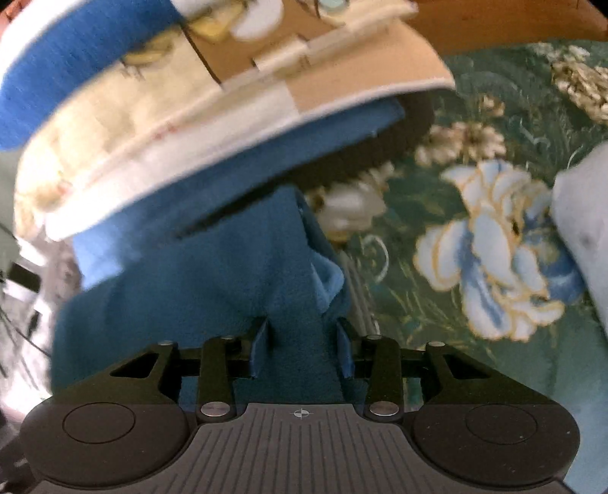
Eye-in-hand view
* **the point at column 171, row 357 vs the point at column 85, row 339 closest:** the point at column 171, row 357
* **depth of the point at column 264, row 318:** 122 mm
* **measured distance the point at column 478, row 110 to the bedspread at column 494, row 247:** 217 mm
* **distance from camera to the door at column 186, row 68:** not in frame
